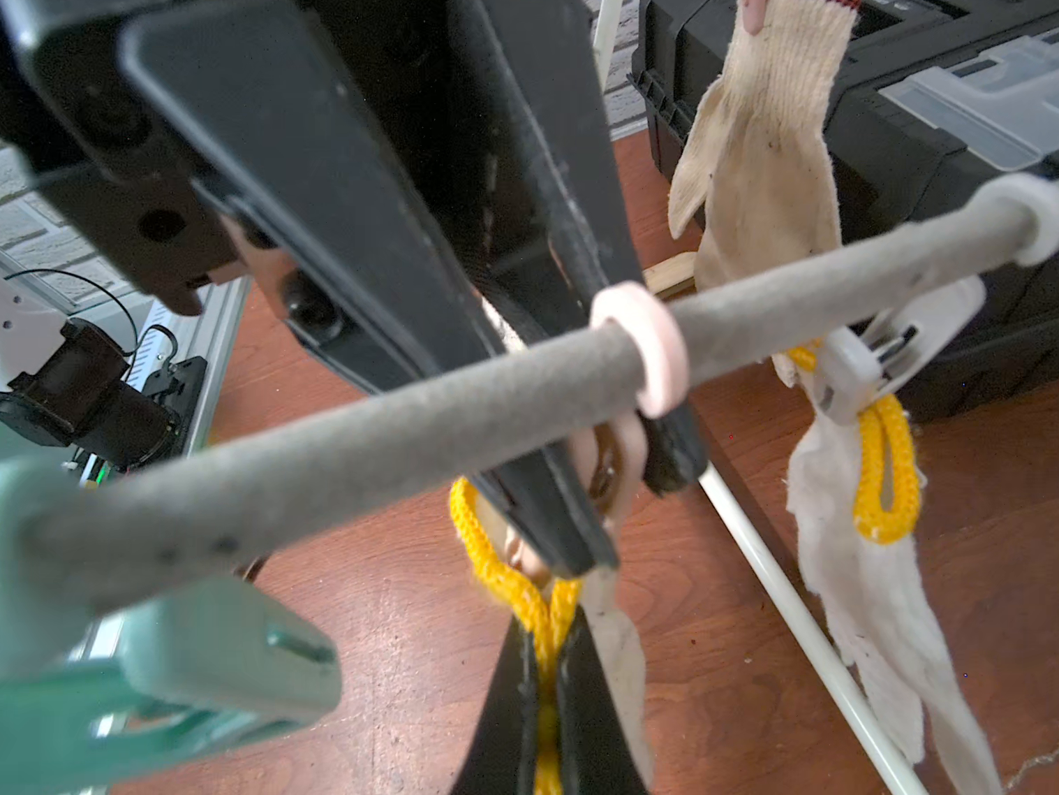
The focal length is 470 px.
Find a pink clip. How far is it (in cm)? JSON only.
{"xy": [625, 304], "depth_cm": 5.9}
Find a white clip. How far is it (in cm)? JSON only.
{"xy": [1030, 191], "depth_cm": 7.5}
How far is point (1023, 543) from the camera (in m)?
0.266
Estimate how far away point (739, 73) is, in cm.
20.9
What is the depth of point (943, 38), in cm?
25.2
